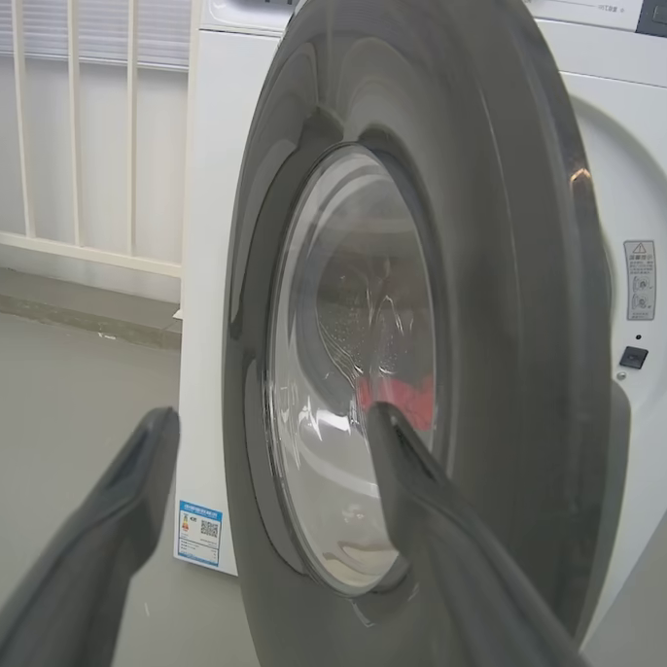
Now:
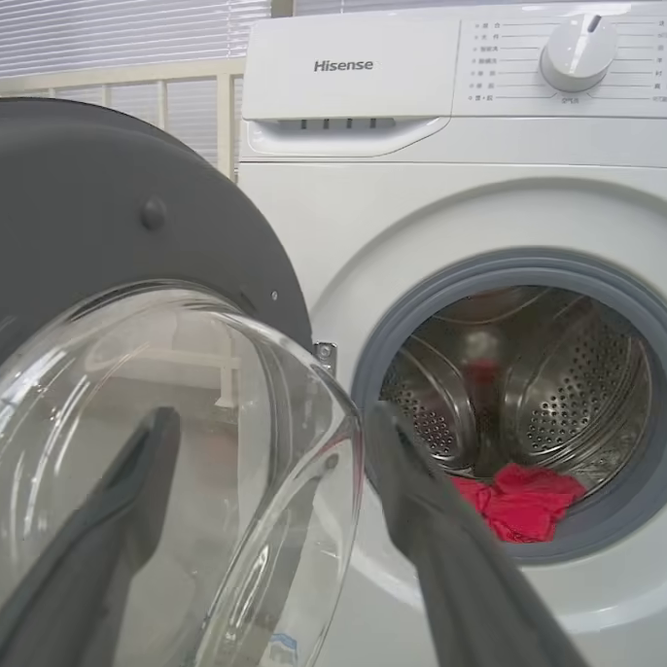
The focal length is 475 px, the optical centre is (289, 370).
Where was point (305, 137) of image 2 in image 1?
[266, 10]
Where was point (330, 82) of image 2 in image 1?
out of view
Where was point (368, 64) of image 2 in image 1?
out of view
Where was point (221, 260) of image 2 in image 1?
moved
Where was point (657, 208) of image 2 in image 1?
[591, 118]
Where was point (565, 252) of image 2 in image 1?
hidden
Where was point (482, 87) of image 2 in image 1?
out of view
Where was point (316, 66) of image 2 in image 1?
out of view
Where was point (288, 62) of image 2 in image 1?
out of view
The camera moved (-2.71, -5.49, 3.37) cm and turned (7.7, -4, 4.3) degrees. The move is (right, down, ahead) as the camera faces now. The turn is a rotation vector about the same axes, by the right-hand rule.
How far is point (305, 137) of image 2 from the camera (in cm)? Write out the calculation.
Match in image 1: (266, 10)
Lens distortion: too large to triangulate
Depth by eye ≈ 46.0 cm
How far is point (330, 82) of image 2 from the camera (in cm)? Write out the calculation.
Match in image 1: out of view, so can't triangulate
Depth by eye ≈ 43.9 cm
